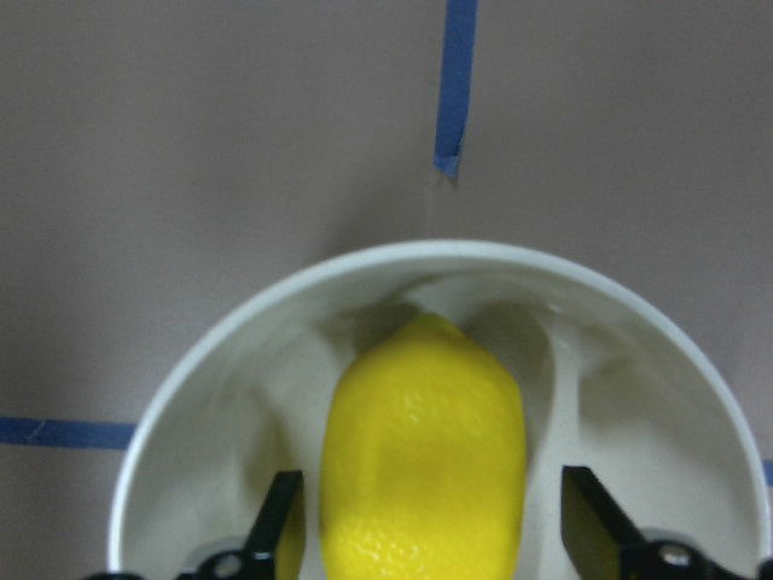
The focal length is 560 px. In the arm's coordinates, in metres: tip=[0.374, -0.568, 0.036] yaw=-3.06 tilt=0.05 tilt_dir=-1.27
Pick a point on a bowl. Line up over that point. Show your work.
Bowl: pixel (626, 401)
Going straight down, the gripper lands at: (430, 492)
Offset right in the image ≈ 0.059 m
Offset up in the image ≈ 0.023 m
Image right, in the arm's axes = (cos(yaw), sin(yaw)) = (cos(-3.06), sin(-3.06)) = (-0.997, -0.082)
Image up, in the arm's axes = (-sin(yaw), cos(yaw)) = (0.082, -0.997)
Move = offset right × image right + offset up × image up = 0.059 × (-0.997, -0.082) + 0.023 × (0.082, -0.997) = (-0.057, -0.028) m
Target = tip + move = (0.374, -0.568) + (-0.057, -0.028) = (0.317, -0.596) m
Distance to move = √((-0.057)² + (-0.028)²) = 0.064 m
Lined up to begin with (within 0.02 m)? 0.064 ≥ 0.02, so no
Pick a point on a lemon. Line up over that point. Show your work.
Lemon: pixel (423, 477)
Going straight down, the gripper lands at: (430, 492)
Offset right in the image ≈ -0.003 m
Offset up in the image ≈ 0.013 m
Image right, in the arm's axes = (cos(yaw), sin(yaw)) = (cos(-3.06), sin(-3.06)) = (-0.997, -0.082)
Image up, in the arm's axes = (-sin(yaw), cos(yaw)) = (0.082, -0.997)
Move = offset right × image right + offset up × image up = -0.003 × (-0.997, -0.082) + 0.013 × (0.082, -0.997) = (0.004, -0.013) m
Target = tip + move = (0.374, -0.568) + (0.004, -0.013) = (0.378, -0.581) m
Distance to move = √(0.004² + (-0.013)²) = 0.014 m
Lined up to begin with (within 0.02 m)? 0.014 < 0.02, so yes
